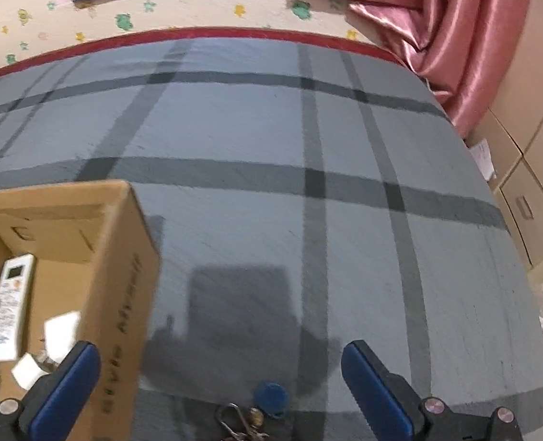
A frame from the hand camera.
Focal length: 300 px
* **the bed near (276, 214) range from camera:** 13.6 in
* **nearer of pixel (275, 362) and pixel (198, 174):** pixel (275, 362)
* **depth to pixel (219, 347):** 9.5 in
* **depth offset pixel (363, 118) relative to pixel (107, 377):** 14.4 in
* **camera depth of pixel (202, 97):** 20.0 in
